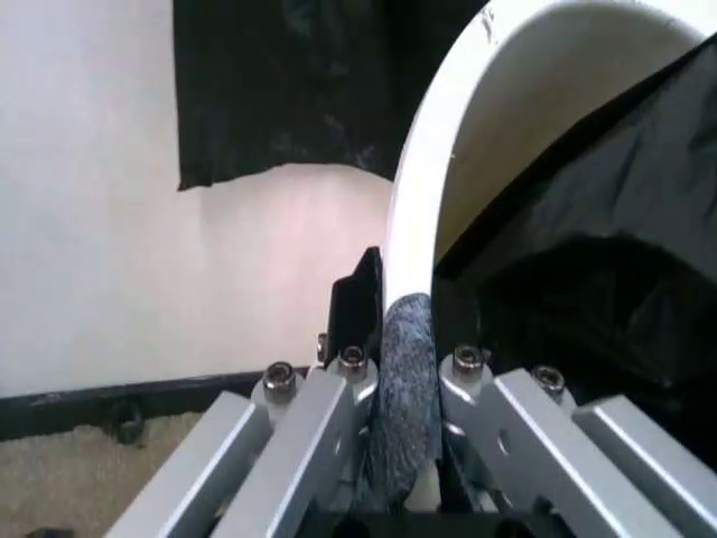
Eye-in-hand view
1. Tell me the distance between the camera and the spot at pixel (136, 209).
33.8 centimetres.
2. What distance is there between the spot at pixel (139, 253) and the spot at pixel (123, 426)?
18.7 centimetres.
3. Depth-wise, the spot at pixel (123, 426) or the spot at pixel (139, 253): which comes first?
The spot at pixel (139, 253).
4. How far is the spot at pixel (160, 57) to the spot at pixel (570, 42)?
28.5 centimetres.
5. When you look at this picture and think about how far things are from the camera, which would you say is nearer, the spot at pixel (570, 42) or the spot at pixel (122, 198)?
The spot at pixel (570, 42).
